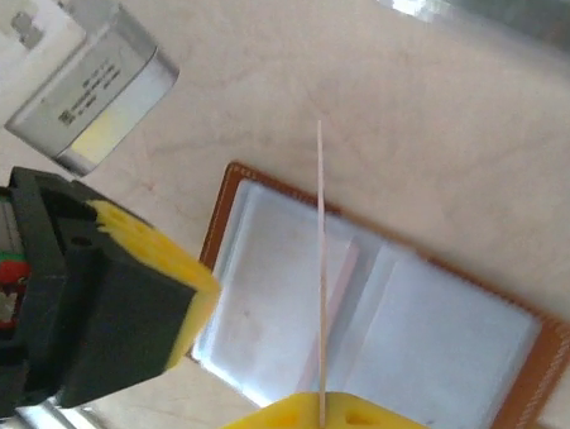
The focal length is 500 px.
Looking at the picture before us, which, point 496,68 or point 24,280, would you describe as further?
point 496,68

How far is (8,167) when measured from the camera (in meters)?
0.334

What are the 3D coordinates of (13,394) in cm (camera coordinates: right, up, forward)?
(-7.1, -4.7, 13.2)

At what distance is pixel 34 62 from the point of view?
117 mm

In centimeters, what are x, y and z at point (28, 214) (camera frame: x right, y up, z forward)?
(-7.6, 0.0, 15.1)

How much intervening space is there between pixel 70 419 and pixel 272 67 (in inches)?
10.20

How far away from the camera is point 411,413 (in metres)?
0.189

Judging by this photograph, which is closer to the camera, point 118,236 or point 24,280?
point 24,280

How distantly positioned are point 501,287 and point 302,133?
10.3 centimetres

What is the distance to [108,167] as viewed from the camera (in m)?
0.284

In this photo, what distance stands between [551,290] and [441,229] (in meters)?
0.044

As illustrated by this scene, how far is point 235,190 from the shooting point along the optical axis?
0.768ft

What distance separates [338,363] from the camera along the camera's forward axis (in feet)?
0.670

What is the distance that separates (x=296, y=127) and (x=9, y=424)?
314 mm

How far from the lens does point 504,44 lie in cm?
17.1

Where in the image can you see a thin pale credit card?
(321, 257)

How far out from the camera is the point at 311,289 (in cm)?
20.9
